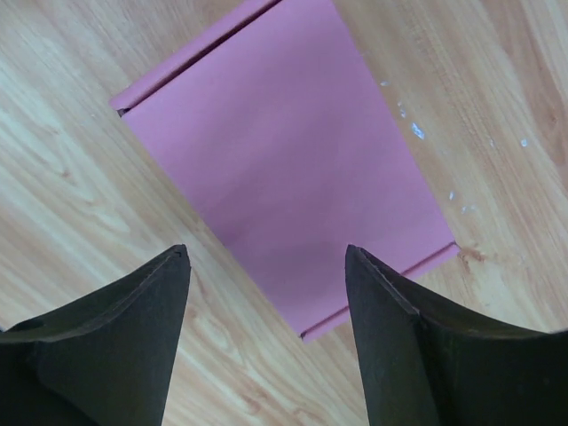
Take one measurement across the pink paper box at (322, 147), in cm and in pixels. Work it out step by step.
True size ~ 7.9 cm
Edges: (212, 229), (385, 102)
Apparent size = sqrt((385 - 212)**2 + (229 - 102)**2) = 215 px
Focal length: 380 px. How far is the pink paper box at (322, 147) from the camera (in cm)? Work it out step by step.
Depth = focal length * true size / apparent size = 380 * 7.9 / 215 = 14.0 cm
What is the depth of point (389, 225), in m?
0.155
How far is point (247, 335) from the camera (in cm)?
19.9
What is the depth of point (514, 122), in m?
0.172
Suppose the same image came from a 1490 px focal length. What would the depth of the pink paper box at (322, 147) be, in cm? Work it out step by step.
Depth = focal length * true size / apparent size = 1490 * 7.9 / 215 = 54.7 cm
